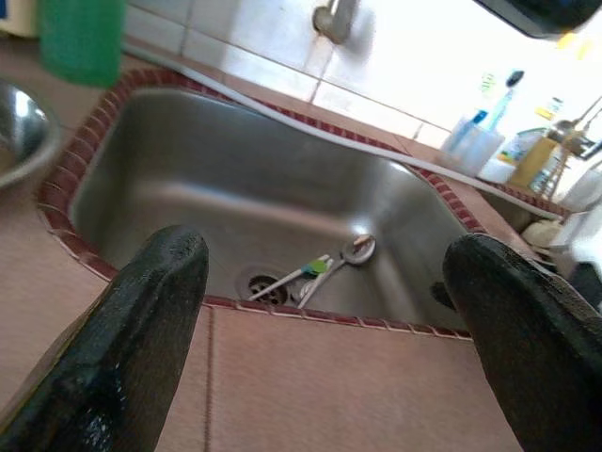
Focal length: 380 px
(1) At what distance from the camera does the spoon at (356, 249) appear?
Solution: Close to 56.8cm.
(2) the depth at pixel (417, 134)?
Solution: Depth: 62.9cm.
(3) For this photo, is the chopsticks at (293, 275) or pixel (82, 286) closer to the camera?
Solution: That's pixel (82, 286).
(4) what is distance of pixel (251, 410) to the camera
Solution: Roughly 16.4cm.
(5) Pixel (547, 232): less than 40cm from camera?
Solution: no
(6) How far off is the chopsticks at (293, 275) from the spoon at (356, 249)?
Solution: ~13.1cm
